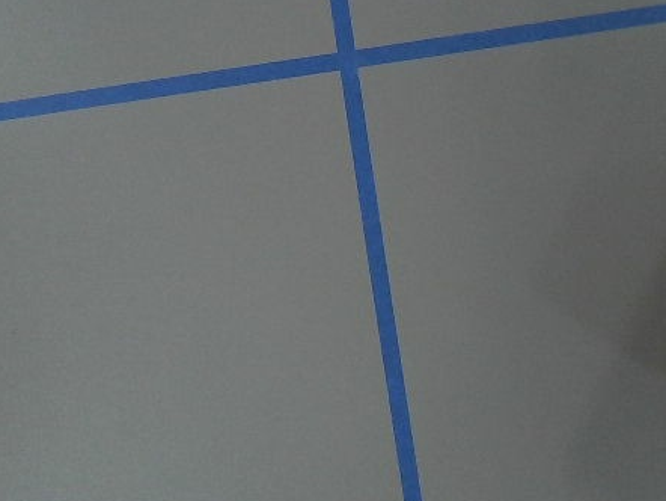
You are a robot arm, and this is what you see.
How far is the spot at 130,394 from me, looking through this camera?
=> approximately 39.1 centimeters
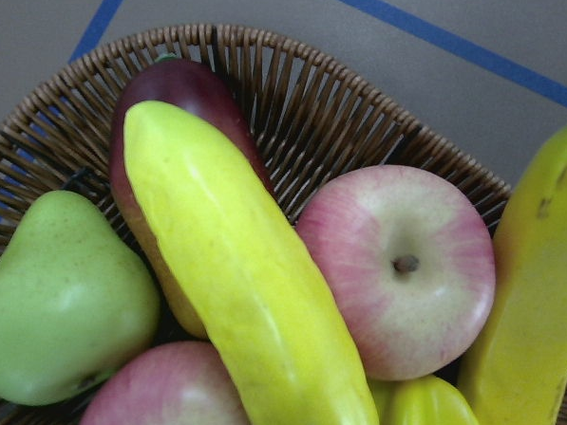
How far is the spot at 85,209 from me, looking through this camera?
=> approximately 19.0 centimeters
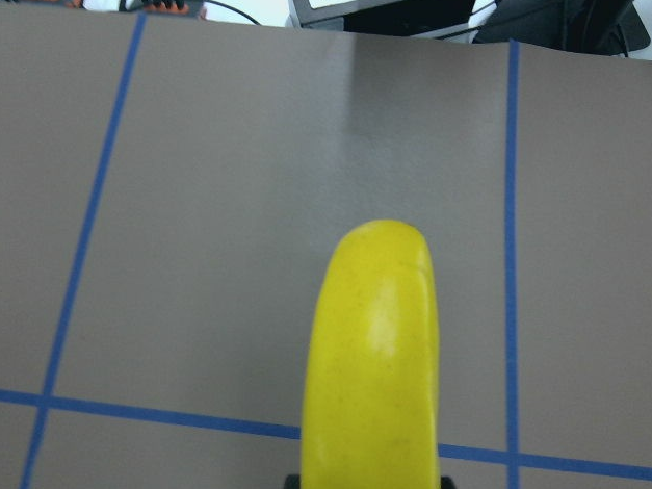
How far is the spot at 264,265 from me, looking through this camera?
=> approximately 44.7 centimeters
